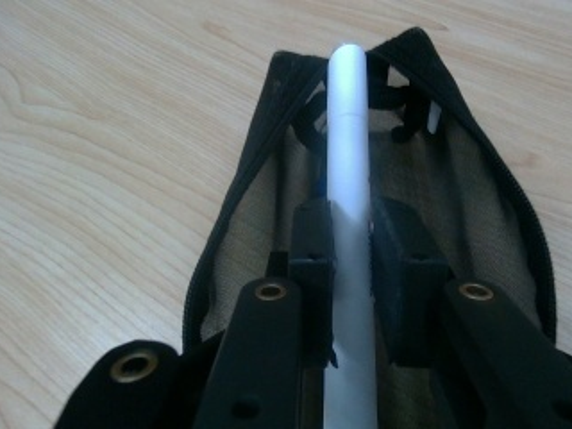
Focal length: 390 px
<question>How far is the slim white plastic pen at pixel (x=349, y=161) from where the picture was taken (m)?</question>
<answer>0.111 meters</answer>
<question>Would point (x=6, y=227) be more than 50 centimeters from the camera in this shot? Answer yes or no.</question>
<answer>No</answer>
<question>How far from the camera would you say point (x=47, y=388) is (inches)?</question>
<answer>7.2 inches</answer>
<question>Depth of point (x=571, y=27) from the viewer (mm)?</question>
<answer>199 millimeters</answer>
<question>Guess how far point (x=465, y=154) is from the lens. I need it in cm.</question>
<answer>17.7 centimeters</answer>
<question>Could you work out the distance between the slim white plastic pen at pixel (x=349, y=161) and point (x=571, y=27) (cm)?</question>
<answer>18.4 centimeters</answer>
